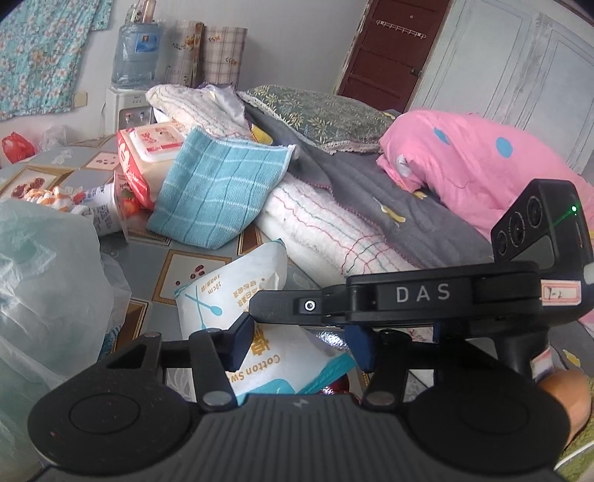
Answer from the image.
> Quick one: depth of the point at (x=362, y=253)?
around 258 mm
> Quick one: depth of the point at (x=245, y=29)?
around 1295 mm
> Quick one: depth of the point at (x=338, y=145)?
around 522 mm
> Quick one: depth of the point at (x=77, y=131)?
around 1103 mm
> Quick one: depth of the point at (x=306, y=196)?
around 301 mm
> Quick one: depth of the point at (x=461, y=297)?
around 75 mm
